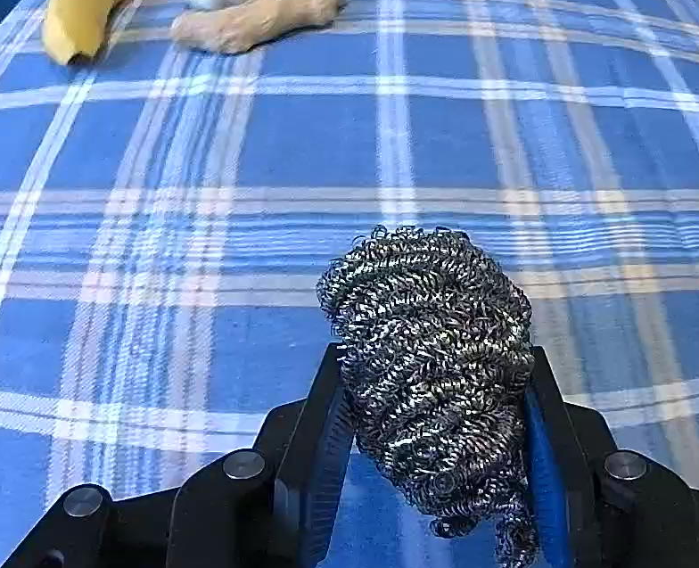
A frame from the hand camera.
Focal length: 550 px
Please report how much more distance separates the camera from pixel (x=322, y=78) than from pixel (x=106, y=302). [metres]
0.059
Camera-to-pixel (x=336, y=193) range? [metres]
0.200
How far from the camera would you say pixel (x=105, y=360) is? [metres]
0.166
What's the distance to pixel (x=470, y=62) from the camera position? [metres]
0.243
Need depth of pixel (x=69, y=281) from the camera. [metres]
0.180
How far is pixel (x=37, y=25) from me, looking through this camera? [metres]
0.268
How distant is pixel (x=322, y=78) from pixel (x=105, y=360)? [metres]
0.152
